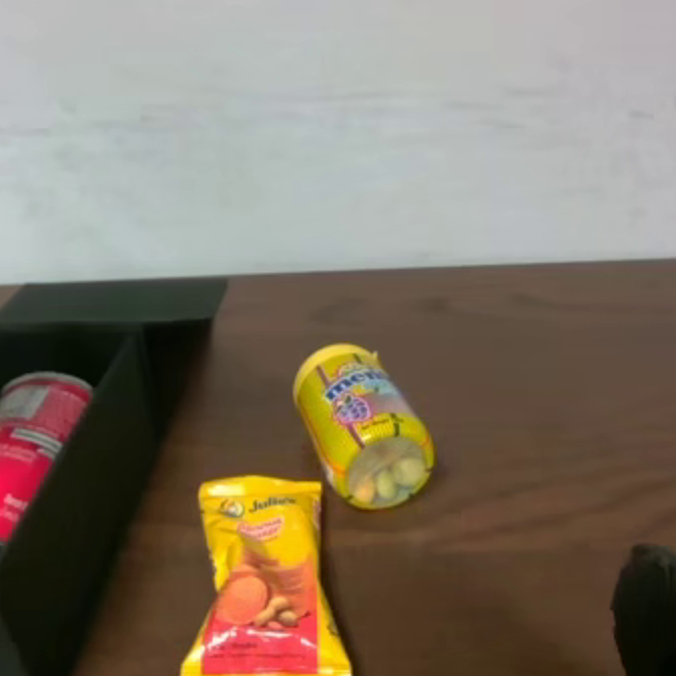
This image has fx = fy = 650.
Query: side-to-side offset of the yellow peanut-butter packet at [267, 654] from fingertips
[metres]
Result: Something like 0.011m left.
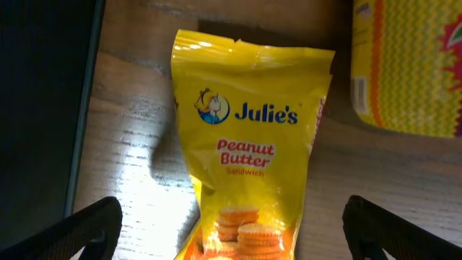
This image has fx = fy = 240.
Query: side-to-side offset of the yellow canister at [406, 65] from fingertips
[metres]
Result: Something like 0.048m right.
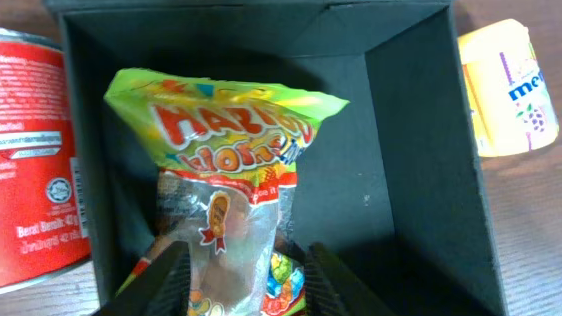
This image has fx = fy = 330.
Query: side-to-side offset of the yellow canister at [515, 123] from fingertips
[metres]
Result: Something like 0.187m right.
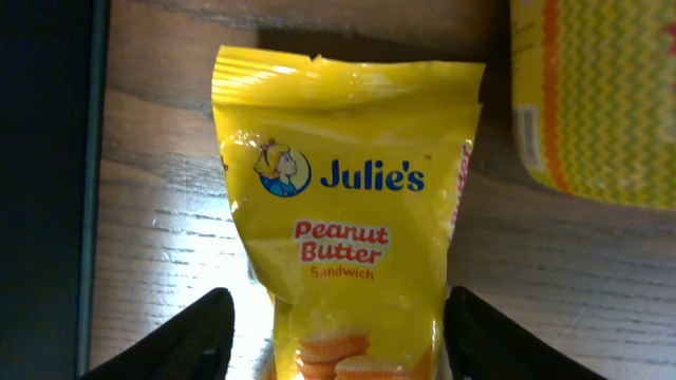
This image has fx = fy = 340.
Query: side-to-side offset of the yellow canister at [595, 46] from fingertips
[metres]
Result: Something like 0.039m right.
